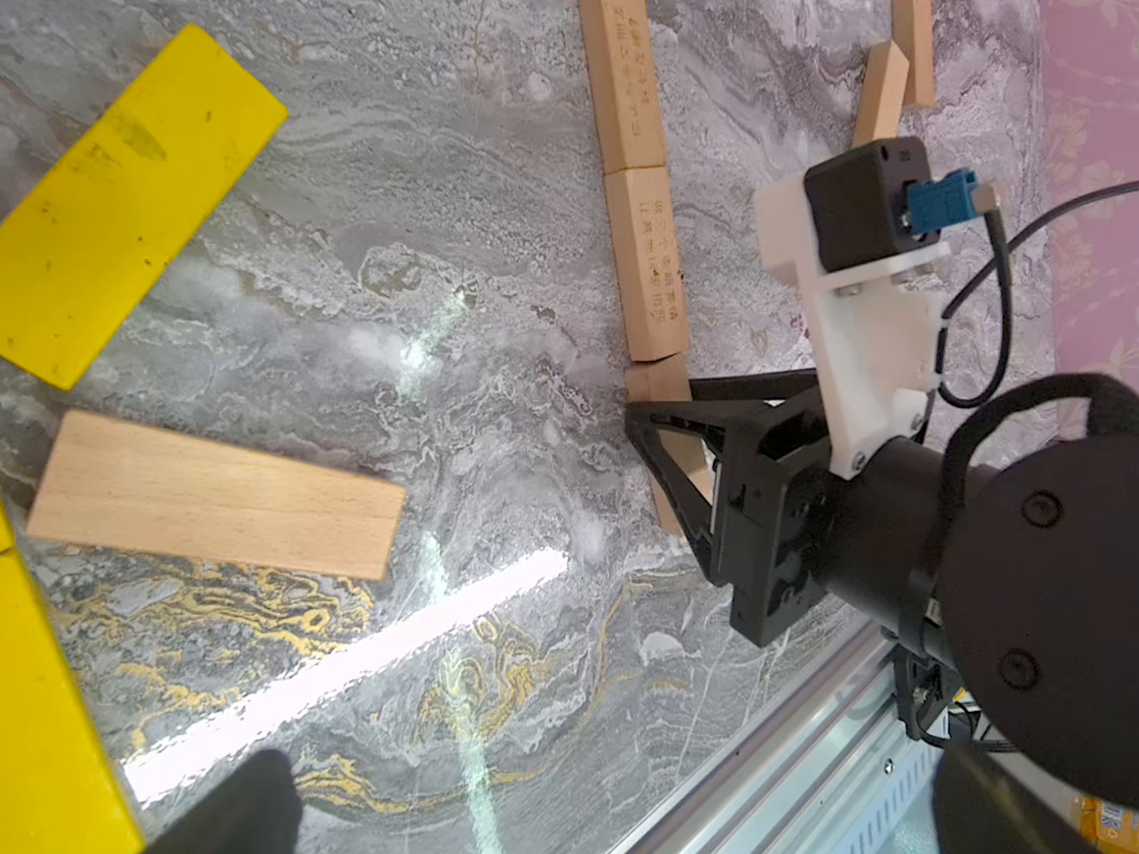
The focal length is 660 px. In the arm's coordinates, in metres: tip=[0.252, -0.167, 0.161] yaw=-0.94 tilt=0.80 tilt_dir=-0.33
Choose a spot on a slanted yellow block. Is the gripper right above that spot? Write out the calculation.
Slanted yellow block: pixel (71, 259)
Where the gripper would land: (324, 566)
Error right in the image ≈ -0.057 m
Error up in the image ≈ 0.080 m
Image right, in the arm's axes = (cos(yaw), sin(yaw)) = (cos(-0.94), sin(-0.94)) = (0.590, -0.808)
Image up, in the arm's axes = (-sin(yaw), cos(yaw)) = (0.808, 0.590)
Move = error right × image right + error up × image up = -0.057 × (0.590, -0.808) + 0.080 × (0.808, 0.590) = (0.031, 0.093) m
Target = tip + move = (0.252, -0.167) + (0.031, 0.093) = (0.283, -0.074) m
Distance to move = √(0.031² + 0.093²) = 0.098 m
Lined up (within 0.02 m)? 0.098 ≥ 0.02, so no
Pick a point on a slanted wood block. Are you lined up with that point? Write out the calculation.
Slanted wood block: pixel (634, 189)
Where the gripper would land: (324, 566)
Error right in the image ≈ 0.124 m
Error up in the image ≈ 0.124 m
Image right, in the arm's axes = (cos(yaw), sin(yaw)) = (cos(-0.94), sin(-0.94)) = (0.590, -0.808)
Image up, in the arm's axes = (-sin(yaw), cos(yaw)) = (0.808, 0.590)
Move = error right × image right + error up × image up = 0.124 × (0.590, -0.808) + 0.124 × (0.808, 0.590) = (0.173, -0.027) m
Target = tip + move = (0.252, -0.167) + (0.173, -0.027) = (0.425, -0.194) m
Distance to move = √(0.173² + (-0.027)²) = 0.175 m
Lined up (within 0.02 m)? 0.175 ≥ 0.02, so no
